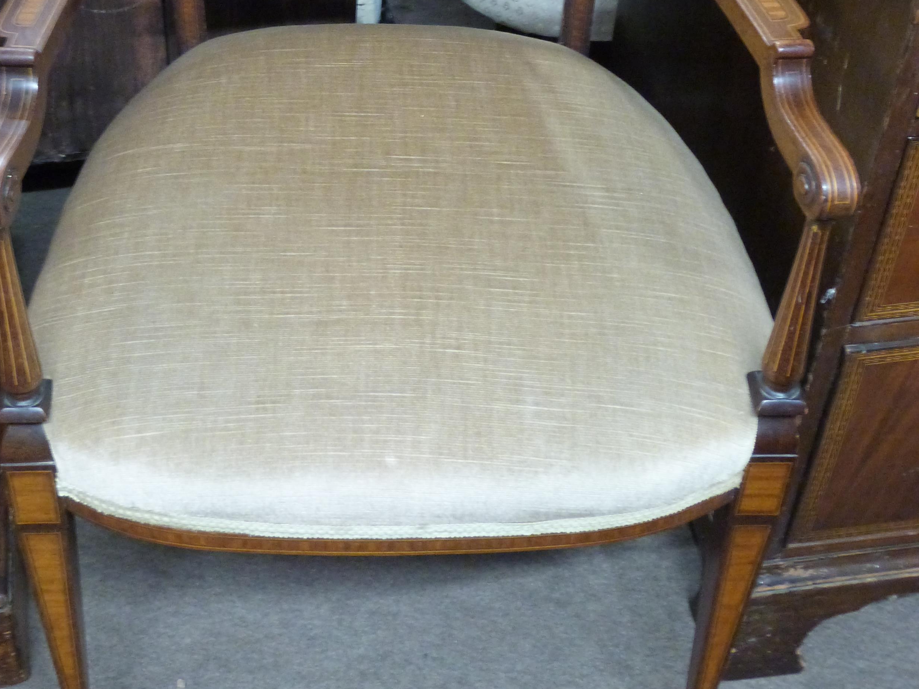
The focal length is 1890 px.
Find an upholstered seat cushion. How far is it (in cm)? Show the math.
Location: (393, 298)
Edge pixels: (37, 286), (762, 304)
Size in the image = sqrt((762 - 37)**2 + (304 - 286)**2) = 725 px
Physical size ~ 53.2 cm
Distance = focal length * physical size / size in the image = 1890 * 53.2 / 725 = 138.7 cm
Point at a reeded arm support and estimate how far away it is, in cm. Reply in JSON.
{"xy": [34, 59], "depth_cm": 130.3}
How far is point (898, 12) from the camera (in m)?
1.377
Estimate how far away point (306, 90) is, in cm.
158.4
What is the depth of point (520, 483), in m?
1.298
